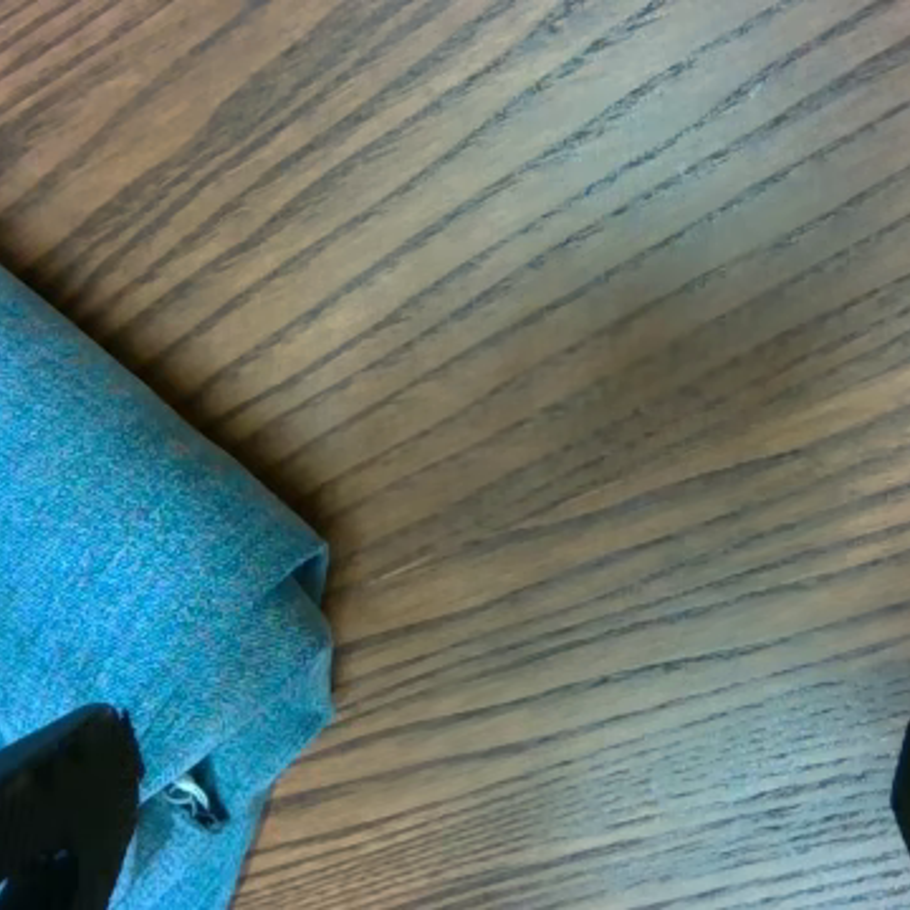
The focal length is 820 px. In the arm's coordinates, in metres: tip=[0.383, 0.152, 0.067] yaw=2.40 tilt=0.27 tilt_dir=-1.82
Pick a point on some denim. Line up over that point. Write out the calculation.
Denim: pixel (3, 554)
Going straight down, the gripper lands at: (564, 552)
Error right in the picture ~ -0.105 m
Error up in the picture ~ 0.003 m
Picture right, in the arm's axes = (cos(yaw), sin(yaw)) = (cos(2.40), sin(2.40)) = (-0.737, 0.675)
Picture up, in the arm's axes = (-sin(yaw), cos(yaw)) = (-0.675, -0.737)
Move = error right * picture right + error up * picture up = -0.105 * (-0.737, 0.675) + 0.003 * (-0.675, -0.737) = (0.075, -0.073) m
New position = tip + move = (0.383, 0.152) + (0.075, -0.073) = (0.458, 0.079) m
Length of the move = sqrt(0.075**2 + (-0.073)**2) = 0.105 m
Already lined up (within 0.02 m)? 0.105 >= 0.02, so no
